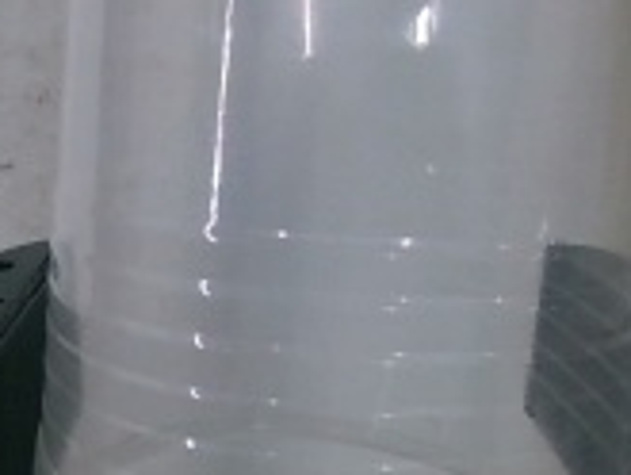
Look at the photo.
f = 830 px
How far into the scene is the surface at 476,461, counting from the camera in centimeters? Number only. 8.8
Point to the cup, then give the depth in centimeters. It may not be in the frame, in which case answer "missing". 342,120, 8.7 cm
